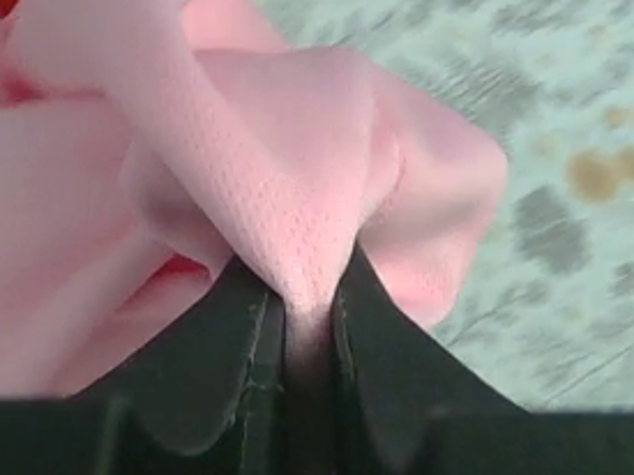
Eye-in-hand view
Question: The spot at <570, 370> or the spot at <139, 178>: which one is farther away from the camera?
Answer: spot at <570, 370>

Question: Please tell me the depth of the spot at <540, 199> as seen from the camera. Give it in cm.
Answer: 61.1

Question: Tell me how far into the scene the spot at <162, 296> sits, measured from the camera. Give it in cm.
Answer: 15.4

